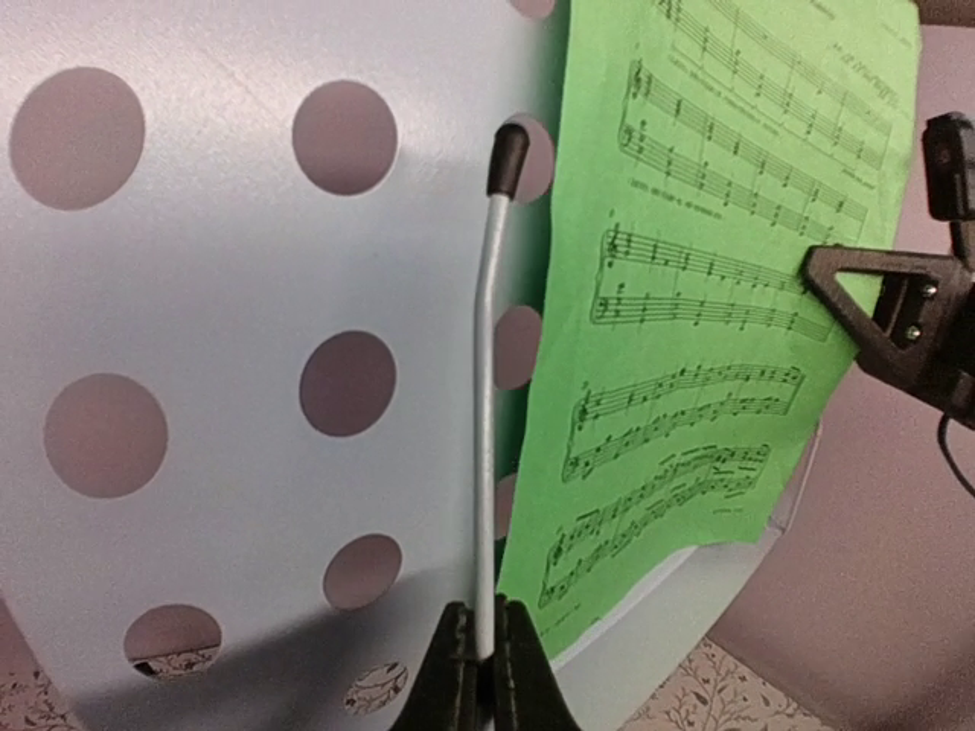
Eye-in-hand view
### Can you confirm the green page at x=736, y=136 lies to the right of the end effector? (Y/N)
Y.

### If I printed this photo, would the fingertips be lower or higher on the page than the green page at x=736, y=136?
Lower.

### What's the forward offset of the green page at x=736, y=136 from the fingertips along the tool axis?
4in.

